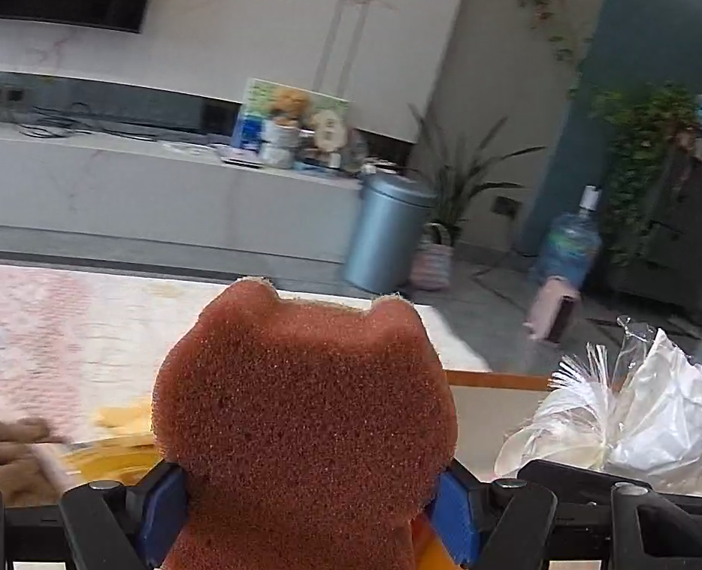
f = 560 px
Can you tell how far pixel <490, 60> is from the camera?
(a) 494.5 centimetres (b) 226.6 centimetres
(b)
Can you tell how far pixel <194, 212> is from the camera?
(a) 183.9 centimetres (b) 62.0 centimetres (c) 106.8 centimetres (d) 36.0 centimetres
(a)
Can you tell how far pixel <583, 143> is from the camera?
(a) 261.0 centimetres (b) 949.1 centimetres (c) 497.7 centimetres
(a)
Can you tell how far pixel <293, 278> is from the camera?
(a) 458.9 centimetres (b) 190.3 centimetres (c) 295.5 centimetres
(b)
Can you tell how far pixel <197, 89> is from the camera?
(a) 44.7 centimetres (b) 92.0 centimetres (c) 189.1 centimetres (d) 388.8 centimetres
(c)
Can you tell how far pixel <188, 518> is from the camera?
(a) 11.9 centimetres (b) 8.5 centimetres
(a)
